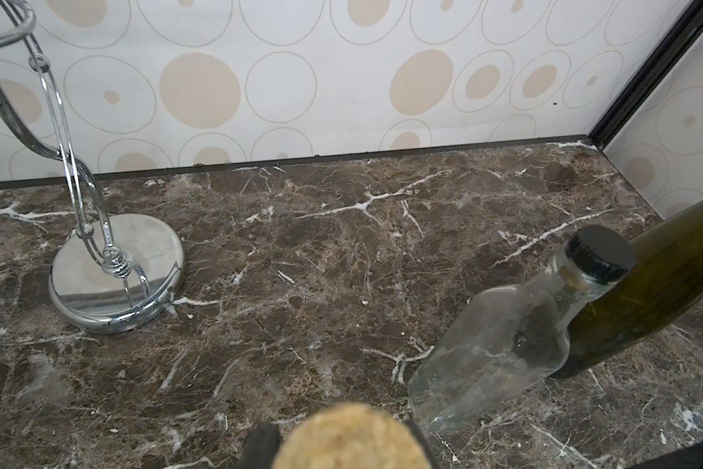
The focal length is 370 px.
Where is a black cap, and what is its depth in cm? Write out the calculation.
Position in the image: (599, 250)
Endpoints: (584, 271), (619, 234)
Size in the image = √((619 − 584)² + (271 − 234)²) = 51 px
Actual size ≈ 2.7 cm
Depth = focal length × actual size ÷ size in the image = 370 × 2.7 ÷ 51 = 19.6 cm
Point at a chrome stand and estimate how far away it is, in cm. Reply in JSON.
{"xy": [117, 268], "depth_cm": 41.4}
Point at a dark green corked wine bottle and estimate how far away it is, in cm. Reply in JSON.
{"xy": [690, 250], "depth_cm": 27.6}
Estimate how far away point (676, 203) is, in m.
0.647
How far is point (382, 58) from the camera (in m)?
0.533
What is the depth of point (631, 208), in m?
0.611
